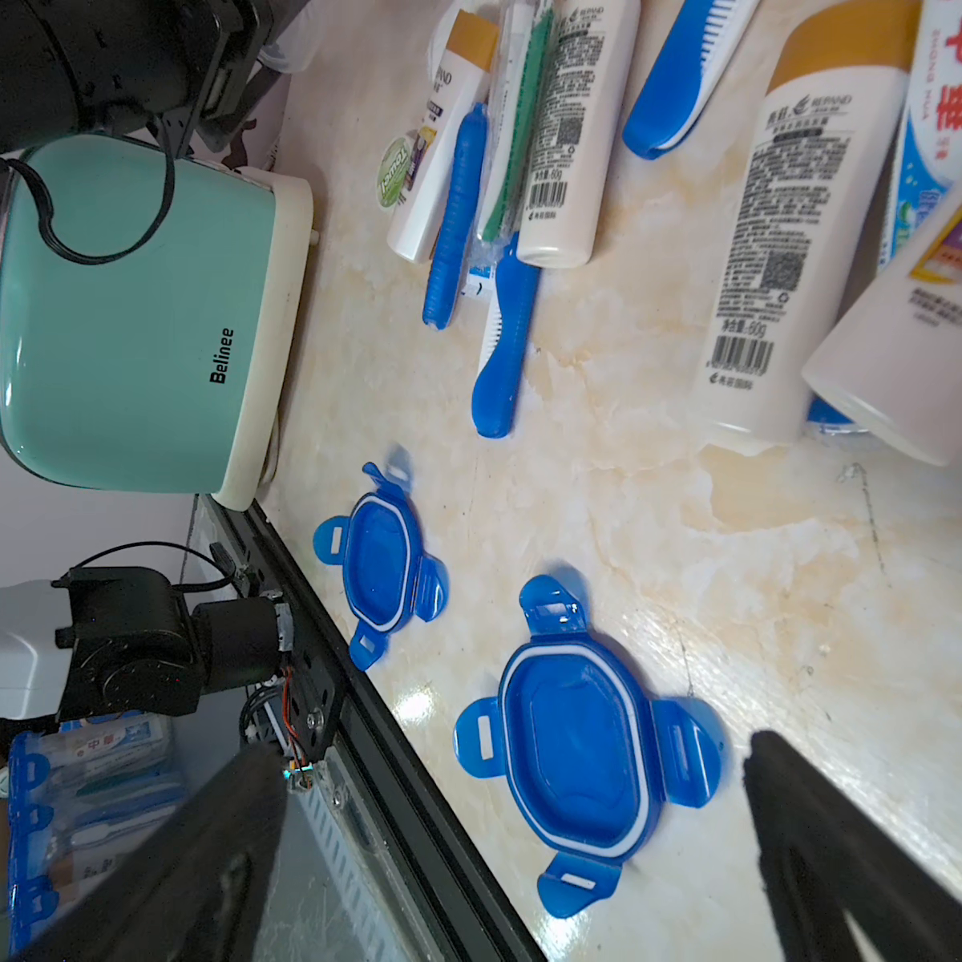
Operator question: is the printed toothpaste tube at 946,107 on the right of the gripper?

Yes

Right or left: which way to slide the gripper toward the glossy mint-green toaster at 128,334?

Left

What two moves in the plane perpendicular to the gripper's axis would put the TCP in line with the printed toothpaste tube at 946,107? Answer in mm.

Right 111 mm and up 102 mm

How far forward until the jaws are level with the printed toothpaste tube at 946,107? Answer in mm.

About 101 mm

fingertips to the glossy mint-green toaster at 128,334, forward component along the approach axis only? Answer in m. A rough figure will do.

About 0.33 m

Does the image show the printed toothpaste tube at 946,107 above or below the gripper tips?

Above

